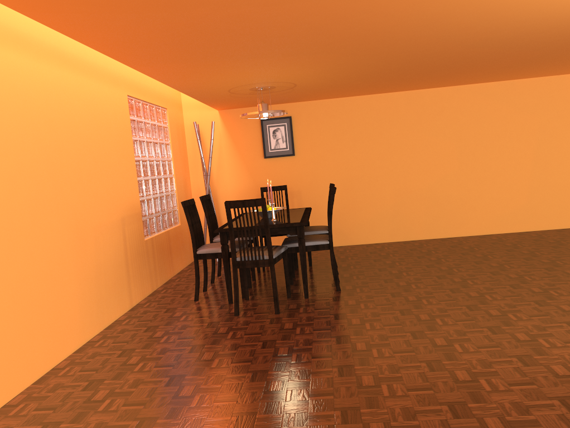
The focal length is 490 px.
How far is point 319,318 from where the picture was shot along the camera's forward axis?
319cm

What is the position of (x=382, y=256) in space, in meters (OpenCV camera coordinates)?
(0.98, 0.43, 4.98)

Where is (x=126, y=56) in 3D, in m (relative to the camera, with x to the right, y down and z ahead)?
(-0.92, -0.92, 2.88)

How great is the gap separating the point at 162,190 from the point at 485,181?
3.59m

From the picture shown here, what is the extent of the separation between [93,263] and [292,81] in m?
2.21

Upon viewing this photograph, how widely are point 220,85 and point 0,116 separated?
6.41ft

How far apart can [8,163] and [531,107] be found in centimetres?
521

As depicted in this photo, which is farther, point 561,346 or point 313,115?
point 313,115

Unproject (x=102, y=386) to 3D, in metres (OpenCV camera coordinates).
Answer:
(-0.90, 0.85, 2.45)

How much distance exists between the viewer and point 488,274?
3904 millimetres

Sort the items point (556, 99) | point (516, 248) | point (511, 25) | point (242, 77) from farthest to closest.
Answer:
point (556, 99) > point (516, 248) > point (242, 77) > point (511, 25)

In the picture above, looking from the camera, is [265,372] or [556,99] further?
[556,99]

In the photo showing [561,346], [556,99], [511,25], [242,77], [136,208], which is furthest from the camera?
[556,99]

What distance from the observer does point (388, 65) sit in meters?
3.91

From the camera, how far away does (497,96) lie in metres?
5.54

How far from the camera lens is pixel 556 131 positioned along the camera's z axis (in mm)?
5527

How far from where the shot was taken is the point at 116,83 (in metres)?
3.96

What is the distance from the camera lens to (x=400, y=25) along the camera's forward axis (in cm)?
276

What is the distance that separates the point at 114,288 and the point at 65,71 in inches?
60.2

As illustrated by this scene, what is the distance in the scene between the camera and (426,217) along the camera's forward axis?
574cm

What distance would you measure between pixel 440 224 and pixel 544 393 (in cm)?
387

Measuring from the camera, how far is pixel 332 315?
3.25m

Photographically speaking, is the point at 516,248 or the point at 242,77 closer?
the point at 242,77
